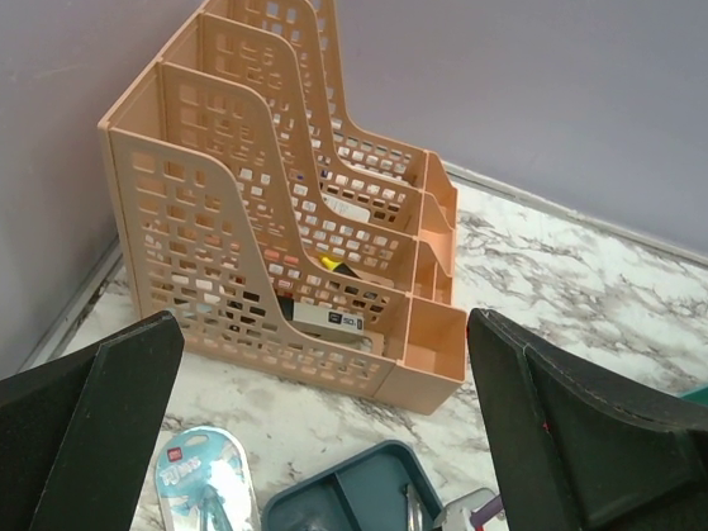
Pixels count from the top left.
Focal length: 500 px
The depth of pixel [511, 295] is 667 millimeters.
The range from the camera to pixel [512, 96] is 700 millimeters.
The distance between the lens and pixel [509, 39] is 641 millimeters.
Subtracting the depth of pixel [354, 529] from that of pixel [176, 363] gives -302 millimeters.
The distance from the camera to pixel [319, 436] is 494 millimeters.
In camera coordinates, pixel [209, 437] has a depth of 467 millimeters.
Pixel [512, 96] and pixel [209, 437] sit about 588 millimeters from each other.
